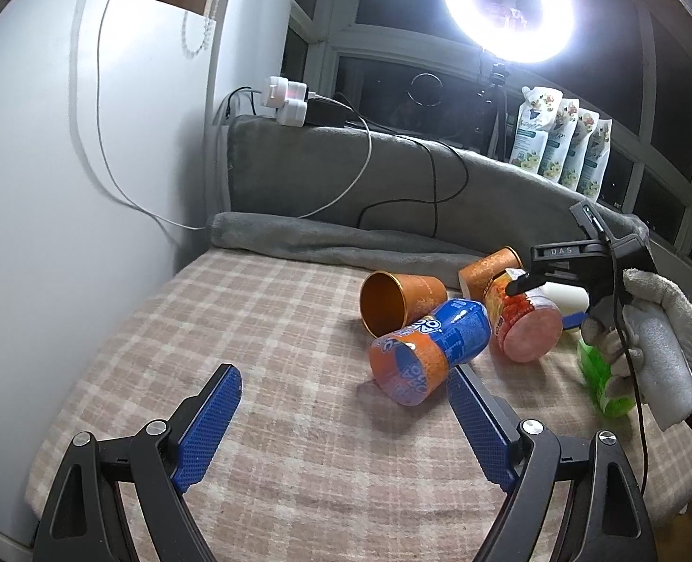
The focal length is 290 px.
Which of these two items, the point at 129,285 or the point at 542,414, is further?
the point at 129,285

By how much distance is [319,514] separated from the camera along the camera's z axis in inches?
5.39

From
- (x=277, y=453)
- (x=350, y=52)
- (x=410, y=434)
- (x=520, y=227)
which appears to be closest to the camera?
(x=277, y=453)

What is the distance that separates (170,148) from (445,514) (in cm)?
49.3

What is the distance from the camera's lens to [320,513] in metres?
0.14

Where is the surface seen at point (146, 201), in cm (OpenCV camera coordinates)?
(-25.8, -10.4, 30.8)

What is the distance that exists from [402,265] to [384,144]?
0.556 feet

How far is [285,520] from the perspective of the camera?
0.424 feet

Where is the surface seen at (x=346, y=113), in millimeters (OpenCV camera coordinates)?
(2, -245, 381)

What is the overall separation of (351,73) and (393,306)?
1.02 m

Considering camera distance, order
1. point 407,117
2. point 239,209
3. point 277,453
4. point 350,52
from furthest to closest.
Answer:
point 407,117
point 350,52
point 239,209
point 277,453

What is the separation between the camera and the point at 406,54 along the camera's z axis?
2.689ft

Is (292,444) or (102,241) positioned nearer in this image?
(292,444)

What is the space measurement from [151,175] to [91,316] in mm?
193

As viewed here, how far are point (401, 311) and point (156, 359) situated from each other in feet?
0.82

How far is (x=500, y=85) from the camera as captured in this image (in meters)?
0.37

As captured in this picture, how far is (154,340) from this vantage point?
0.24 meters

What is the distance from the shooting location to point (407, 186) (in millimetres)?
390

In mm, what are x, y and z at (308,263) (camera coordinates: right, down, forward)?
(-52, -24, 403)

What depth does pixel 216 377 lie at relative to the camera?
95 millimetres

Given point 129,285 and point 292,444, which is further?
point 129,285

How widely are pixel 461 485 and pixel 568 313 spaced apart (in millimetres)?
275

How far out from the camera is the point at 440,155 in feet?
1.19
